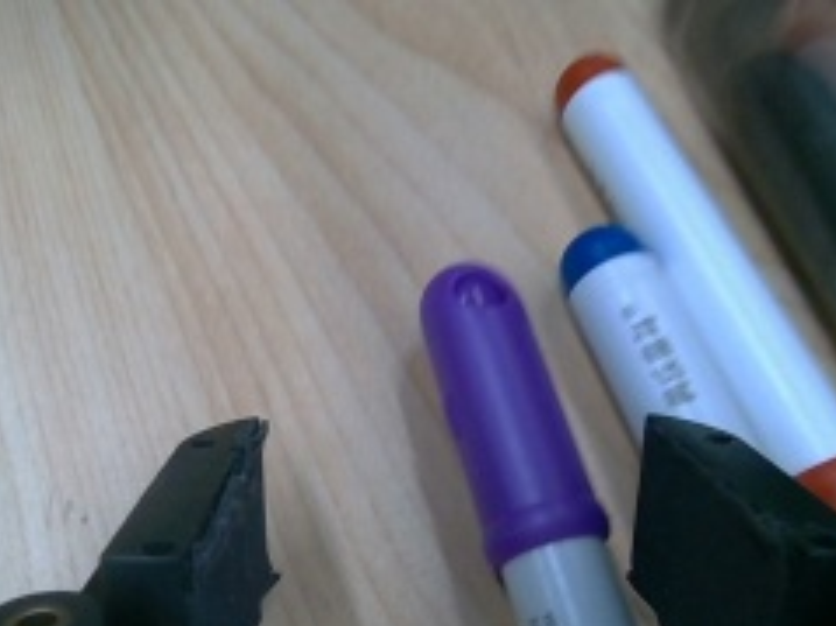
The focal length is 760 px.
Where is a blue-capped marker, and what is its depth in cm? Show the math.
Position in the image: (662, 379)
Endpoints: (603, 372), (686, 326)
Size in the image = sqrt((686 - 603)^2 + (372 - 326)^2) = 95 px
True size ≈ 1.4 cm
Depth = focal length * true size / size in the image = 760 * 1.4 / 95 = 11.2 cm
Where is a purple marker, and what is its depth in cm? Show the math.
Position in the image: (543, 526)
Endpoints: (501, 577), (604, 542)
Size in the image = sqrt((604 - 501)^2 + (577 - 542)^2) = 109 px
True size ≈ 1.4 cm
Depth = focal length * true size / size in the image = 760 * 1.4 / 109 = 9.8 cm
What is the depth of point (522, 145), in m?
0.15
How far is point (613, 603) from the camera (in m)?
0.10
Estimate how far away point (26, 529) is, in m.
0.11
